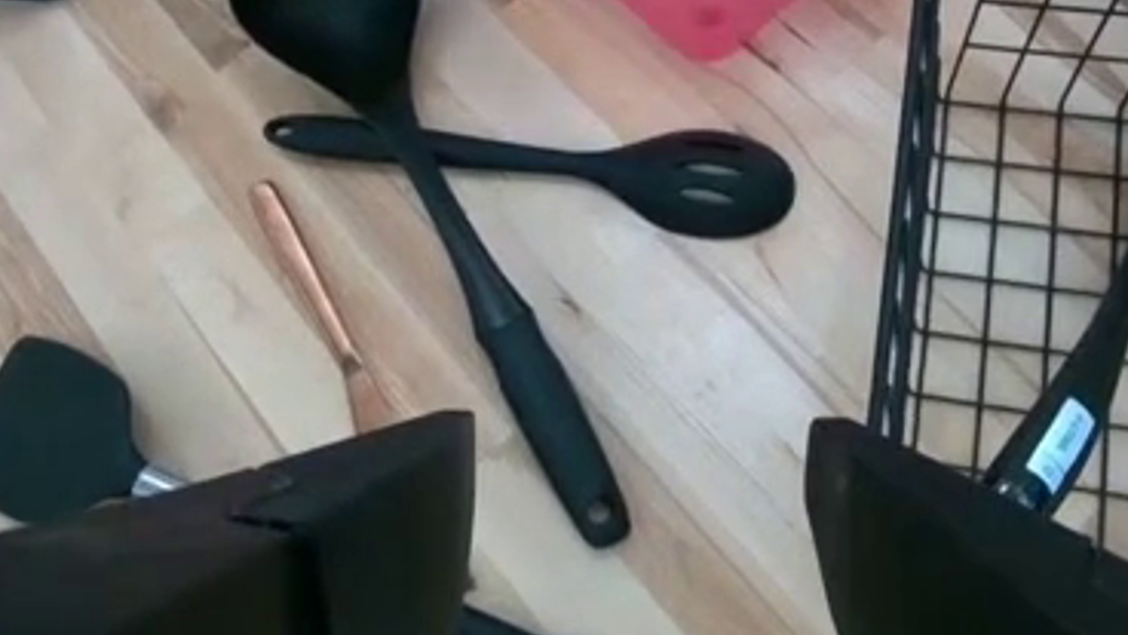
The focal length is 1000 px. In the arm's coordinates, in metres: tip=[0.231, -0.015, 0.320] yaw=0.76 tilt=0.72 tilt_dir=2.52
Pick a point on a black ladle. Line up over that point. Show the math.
Black ladle: pixel (393, 127)
Going straight down, the gripper lands at: (705, 594)
Gap right in the image ~ -0.141 m
Gap up in the image ~ 0.219 m
Image right, in the arm's axes = (cos(yaw), sin(yaw)) = (cos(0.76), sin(0.76)) = (0.725, 0.689)
Image up, in the arm's axes = (-sin(yaw), cos(yaw)) = (-0.689, 0.725)
Move = gap right * image right + gap up * image up = -0.141 * (0.725, 0.689) + 0.219 * (-0.689, 0.725) = (-0.253, 0.062) m
Target = tip + move = (0.231, -0.015) + (-0.253, 0.062) = (-0.022, 0.047) m
Distance to move = sqrt((-0.253)**2 + 0.062**2) = 0.260 m
Lined up already (within 0.02 m)? 0.260 >= 0.02, so no
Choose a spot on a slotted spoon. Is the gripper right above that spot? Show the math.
Slotted spoon: pixel (596, 167)
Going straight down, the gripper lands at: (705, 594)
Gap right in the image ~ -0.041 m
Gap up in the image ~ 0.193 m
Image right, in the arm's axes = (cos(yaw), sin(yaw)) = (cos(0.76), sin(0.76)) = (0.725, 0.689)
Image up, in the arm's axes = (-sin(yaw), cos(yaw)) = (-0.689, 0.725)
Move = gap right * image right + gap up * image up = -0.041 * (0.725, 0.689) + 0.193 * (-0.689, 0.725) = (-0.163, 0.112) m
Target = tip + move = (0.231, -0.015) + (-0.163, 0.112) = (0.068, 0.097) m
Distance to move = sqrt((-0.163)**2 + 0.112**2) = 0.198 m
Lined up (within 0.02 m)? 0.198 >= 0.02, so no
